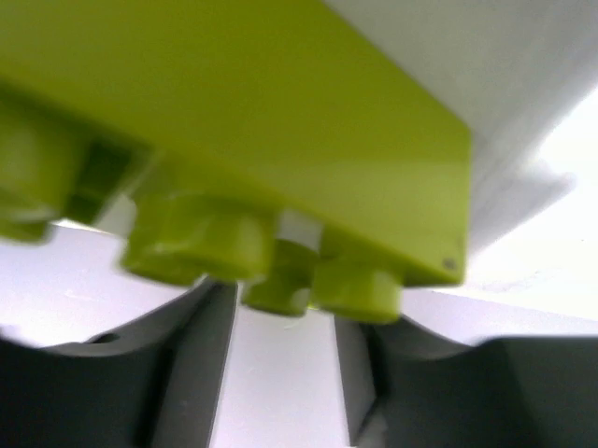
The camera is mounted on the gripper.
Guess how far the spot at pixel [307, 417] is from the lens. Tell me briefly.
Maybe 6.4 in.
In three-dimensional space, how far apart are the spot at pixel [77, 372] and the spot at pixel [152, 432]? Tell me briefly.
Approximately 1.3 in.
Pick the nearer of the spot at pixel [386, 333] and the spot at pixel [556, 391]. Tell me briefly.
Closer: the spot at pixel [556, 391]
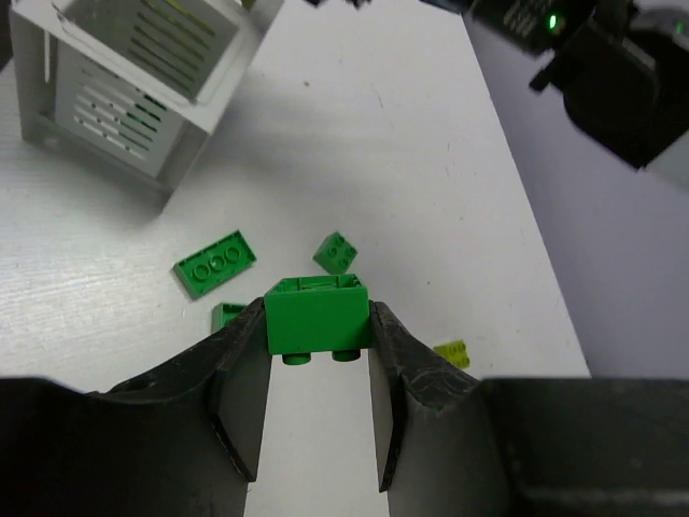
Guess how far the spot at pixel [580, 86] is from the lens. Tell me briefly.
Maybe 8.5 in.
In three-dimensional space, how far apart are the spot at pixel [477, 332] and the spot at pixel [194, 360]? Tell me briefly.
Approximately 19.5 in.
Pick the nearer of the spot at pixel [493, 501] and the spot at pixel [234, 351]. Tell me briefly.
Closer: the spot at pixel [493, 501]
